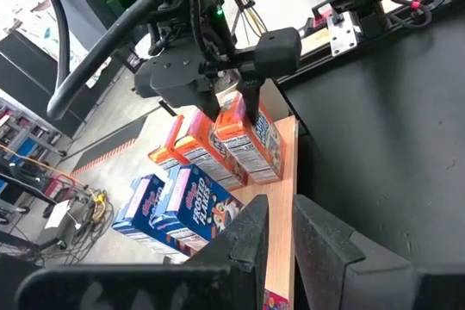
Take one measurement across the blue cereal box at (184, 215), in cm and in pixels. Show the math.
Real size ~ 7.9 cm
Edges: (169, 235), (213, 181)
Apparent size = sqrt((213 - 169)**2 + (235 - 181)**2) = 70 px
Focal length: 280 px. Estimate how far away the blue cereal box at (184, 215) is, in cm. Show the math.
Depth = focal length * real size / apparent size = 280 * 7.9 / 70 = 31.6 cm
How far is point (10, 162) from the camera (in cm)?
259.8
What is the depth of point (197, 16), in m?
0.234
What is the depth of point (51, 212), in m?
3.181
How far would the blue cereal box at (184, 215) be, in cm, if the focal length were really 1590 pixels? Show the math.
Depth = focal length * real size / apparent size = 1590 * 7.9 / 70 = 179.4 cm
